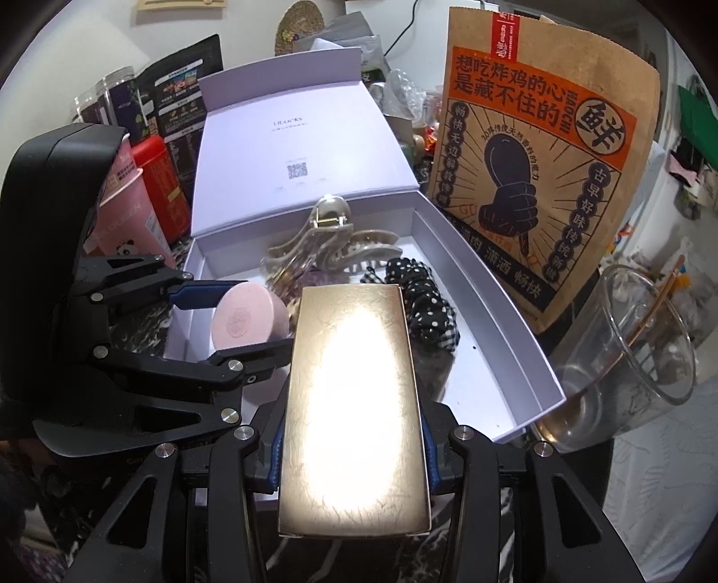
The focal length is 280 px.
### How far into the scene is the surface at (272, 354), counting from the camera in metres?
around 0.136 meters

### Based on this photo, what's the distance between the surface at (283, 233) and the surface at (320, 223) in metres?
around 0.043 meters

### How far is the surface at (371, 399) from me, looking through this camera in metres?
around 0.090 meters

### At what distance from the camera does the surface at (515, 204) appear in metres?
around 0.166 meters

### Between the surface at (222, 400) and the surface at (283, 233), which is at greater depth?
the surface at (283, 233)

### Which of these is closer to the viewer: the surface at (320, 223) or the surface at (171, 391)?
the surface at (171, 391)

### How far apart, point to point, are the surface at (171, 391) and the surface at (272, 354) in metres?
around 0.056 meters

